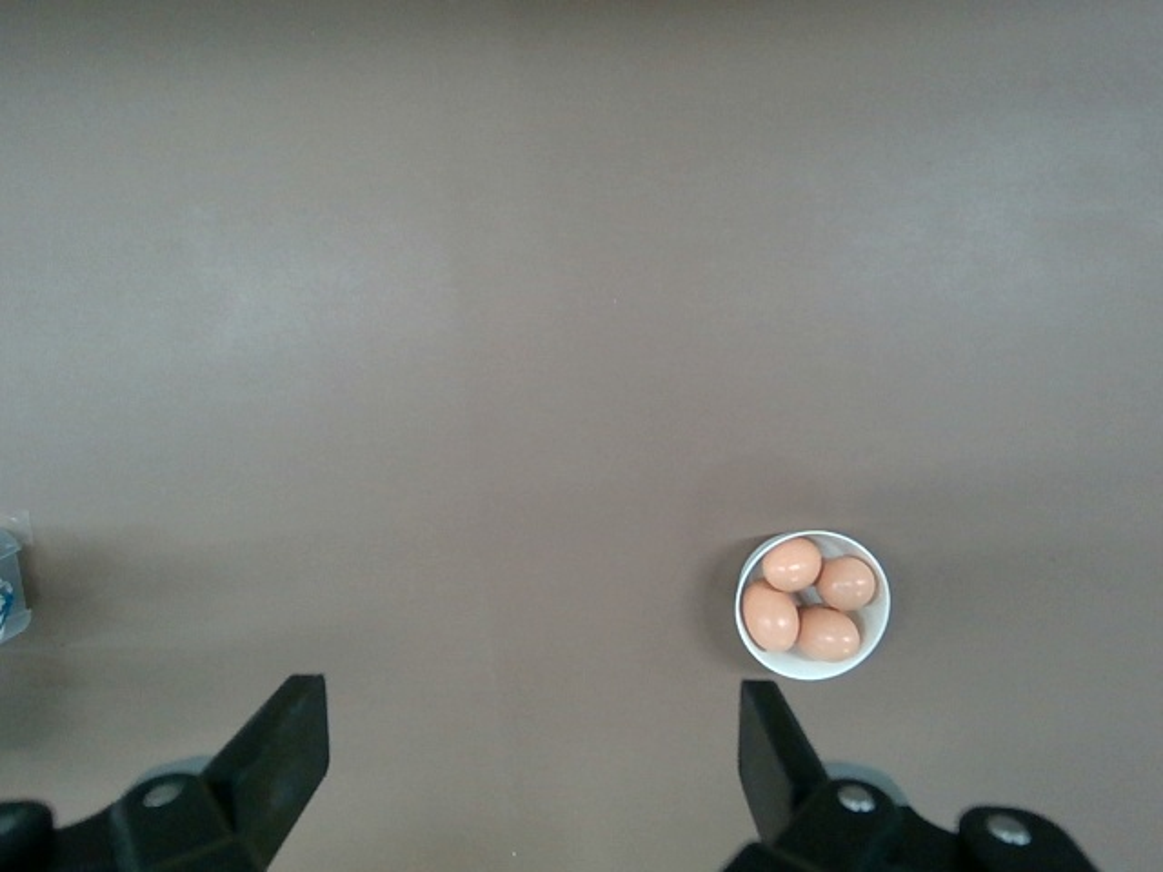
Could you work out how the bowl seen at (869,618) must move to reach the light-brown egg seen at (845,585), in terms of the camera's left/right, up/down and forward/back?
Answer:
Left 2.3 centimetres, up 2.8 centimetres and back 1.3 centimetres
Does the width of the light-brown egg fall short of 9 centimetres? Yes or no?
Answer:
Yes
